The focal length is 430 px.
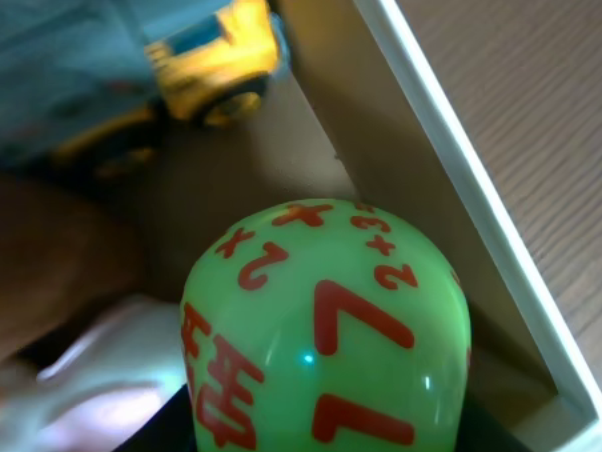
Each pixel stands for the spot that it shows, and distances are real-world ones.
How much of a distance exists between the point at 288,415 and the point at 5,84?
0.103 metres

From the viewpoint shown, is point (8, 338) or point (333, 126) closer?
point (8, 338)

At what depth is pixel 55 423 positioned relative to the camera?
129 mm

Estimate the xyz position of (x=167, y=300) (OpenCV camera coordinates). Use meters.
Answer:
(-0.054, 0.030, 0.176)

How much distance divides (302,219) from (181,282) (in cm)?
11.5

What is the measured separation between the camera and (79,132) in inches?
4.74

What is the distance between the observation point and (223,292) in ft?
0.218

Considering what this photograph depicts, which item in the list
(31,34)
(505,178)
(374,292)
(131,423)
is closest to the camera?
(374,292)

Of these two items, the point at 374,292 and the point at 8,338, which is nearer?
the point at 374,292

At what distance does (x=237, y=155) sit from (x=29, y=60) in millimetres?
84

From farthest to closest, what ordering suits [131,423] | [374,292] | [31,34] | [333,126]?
1. [333,126]
2. [131,423]
3. [31,34]
4. [374,292]

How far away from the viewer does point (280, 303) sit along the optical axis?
6.1cm

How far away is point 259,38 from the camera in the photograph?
0.124 m

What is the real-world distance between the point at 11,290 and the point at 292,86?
0.407ft

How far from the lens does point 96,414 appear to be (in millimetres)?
129

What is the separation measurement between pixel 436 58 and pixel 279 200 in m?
0.094

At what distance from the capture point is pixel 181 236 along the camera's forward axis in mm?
177

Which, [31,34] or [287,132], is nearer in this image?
[31,34]

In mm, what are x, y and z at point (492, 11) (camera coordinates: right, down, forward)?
(86, -97, 189)

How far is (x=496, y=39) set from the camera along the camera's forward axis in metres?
0.189

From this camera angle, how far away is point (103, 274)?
14.0cm

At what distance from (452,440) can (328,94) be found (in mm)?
125

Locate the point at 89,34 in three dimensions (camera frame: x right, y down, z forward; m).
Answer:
(-0.052, -0.047, 0.107)
